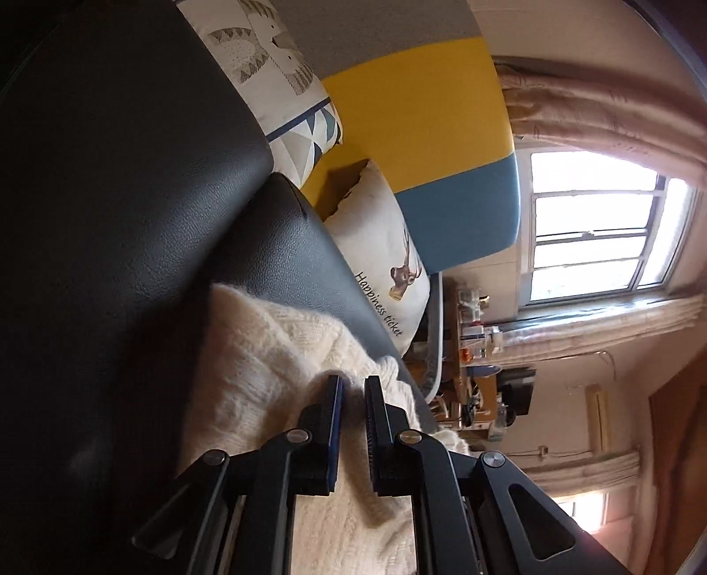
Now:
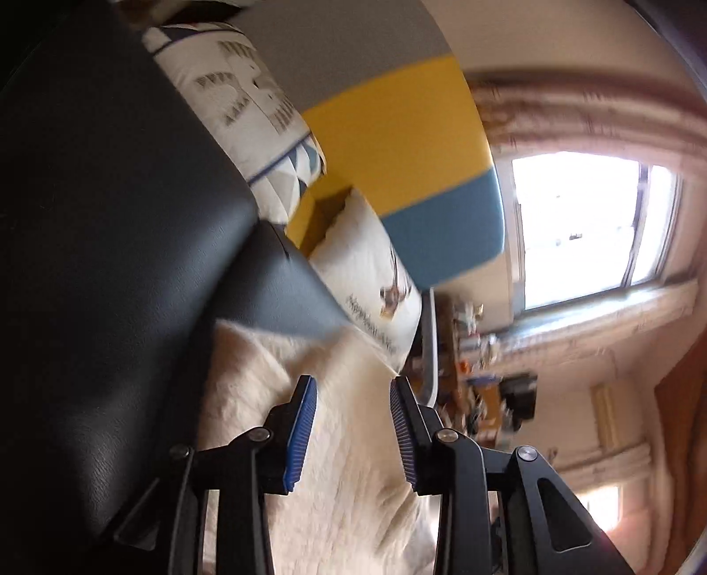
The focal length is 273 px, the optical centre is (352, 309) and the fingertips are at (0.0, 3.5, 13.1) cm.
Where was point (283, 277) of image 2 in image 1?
[299, 240]
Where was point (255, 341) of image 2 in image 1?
[263, 315]
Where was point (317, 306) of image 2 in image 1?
[331, 277]
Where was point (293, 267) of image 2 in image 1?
[309, 229]
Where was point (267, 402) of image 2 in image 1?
[276, 393]
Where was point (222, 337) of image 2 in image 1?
[221, 307]
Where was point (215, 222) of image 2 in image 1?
[225, 170]
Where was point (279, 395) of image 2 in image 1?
[291, 385]
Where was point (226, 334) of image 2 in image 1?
[228, 304]
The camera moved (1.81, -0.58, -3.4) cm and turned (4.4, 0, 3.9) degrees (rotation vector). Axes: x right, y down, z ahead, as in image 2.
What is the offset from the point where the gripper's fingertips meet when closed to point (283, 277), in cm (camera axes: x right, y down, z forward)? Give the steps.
Same point in image 1: (299, 240)
Lens distortion: small
With the camera's turn undone = (299, 240) rotated by (-4.4, 0, -3.9) degrees = (296, 266)
Disparity in x = 296 - 283 = 13 px
Pixels from centre = 296 - 352 = -56 px
Depth = (focal length × move right - pixels from centre × move ahead) / disparity = (273 × 1.81 - (-56) × (-3.4)) / 13 = (494.13 - 190.4) / 13 = 303.73 / 13 = 23.4 cm
Right of the camera ≈ -6.1 cm
Down from the camera ≈ -2.7 cm
Offset = (right, down, depth) - fingertips = (-6.1, -2.7, 23.4) - (0.0, 3.5, 13.1) = (-6.1, -6.2, 10.3) cm
Is that point where the fingertips would close? no
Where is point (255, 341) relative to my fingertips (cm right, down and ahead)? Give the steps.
Same point in image 1: (263, 315)
Lens distortion: too large to triangulate
Estimated depth ≈ 14.3 cm
Right of the camera ≈ -5.4 cm
Down from the camera ≈ 1.8 cm
Offset = (right, down, depth) - fingertips = (-5.4, 1.8, 14.3) - (0.0, 3.5, 13.1) = (-5.4, -1.7, 1.2) cm
Is that point where the fingertips would close? no
